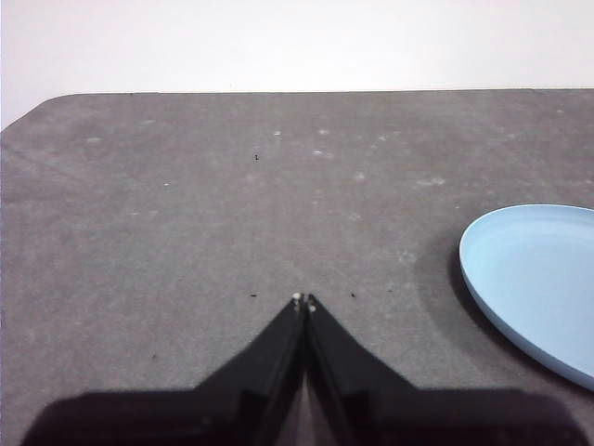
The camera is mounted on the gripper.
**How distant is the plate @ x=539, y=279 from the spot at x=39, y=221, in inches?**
approximately 16.9 inches

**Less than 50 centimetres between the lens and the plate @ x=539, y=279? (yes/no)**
yes

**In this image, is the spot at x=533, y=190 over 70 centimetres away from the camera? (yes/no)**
no

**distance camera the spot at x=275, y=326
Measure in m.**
approximately 0.107 metres

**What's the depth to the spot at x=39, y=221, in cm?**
approximately 38.7 centimetres

